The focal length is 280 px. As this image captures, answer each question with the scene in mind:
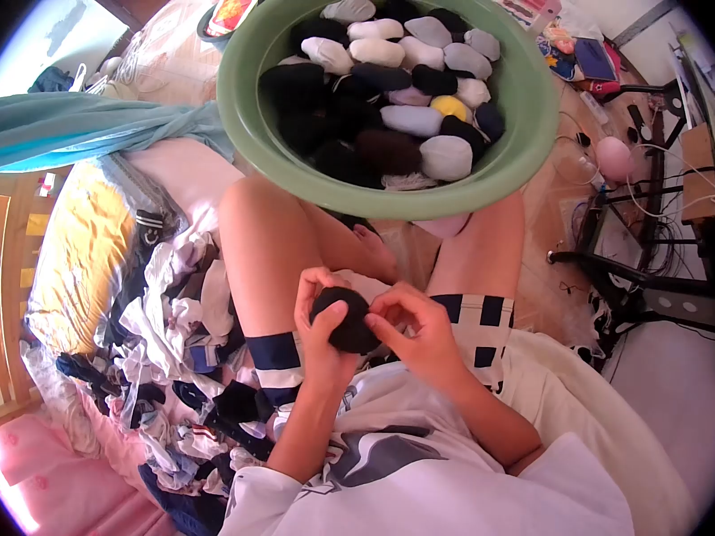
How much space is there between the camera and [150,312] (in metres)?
0.399

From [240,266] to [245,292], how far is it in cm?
4.0

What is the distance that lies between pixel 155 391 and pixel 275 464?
1.445ft

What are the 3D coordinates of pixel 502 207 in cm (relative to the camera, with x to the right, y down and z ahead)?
(24.6, -10.5, 41.5)

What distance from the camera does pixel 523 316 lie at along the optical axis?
2.919ft

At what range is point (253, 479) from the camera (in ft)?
0.893

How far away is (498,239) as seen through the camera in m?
0.396

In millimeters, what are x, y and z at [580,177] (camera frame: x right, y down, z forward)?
(917, -383, 810)

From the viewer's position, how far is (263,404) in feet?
1.425

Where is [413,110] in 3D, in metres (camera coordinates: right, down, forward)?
(0.081, -0.232, 0.350)

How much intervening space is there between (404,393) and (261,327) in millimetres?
227

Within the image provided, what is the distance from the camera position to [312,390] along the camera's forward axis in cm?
28.0

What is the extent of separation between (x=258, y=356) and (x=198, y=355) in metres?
0.155

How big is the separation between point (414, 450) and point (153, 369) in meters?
0.621

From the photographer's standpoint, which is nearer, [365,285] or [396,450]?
[396,450]

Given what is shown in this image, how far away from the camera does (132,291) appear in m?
0.428

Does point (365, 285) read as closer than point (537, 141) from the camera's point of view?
No

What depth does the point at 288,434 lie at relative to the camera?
29.6 cm

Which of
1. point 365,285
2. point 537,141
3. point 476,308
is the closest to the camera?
point 537,141

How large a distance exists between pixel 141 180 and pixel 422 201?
0.611 meters

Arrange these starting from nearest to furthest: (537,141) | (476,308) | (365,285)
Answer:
(537,141) < (476,308) < (365,285)

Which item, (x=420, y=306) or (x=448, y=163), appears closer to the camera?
(x=420, y=306)

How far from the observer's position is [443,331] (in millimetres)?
266
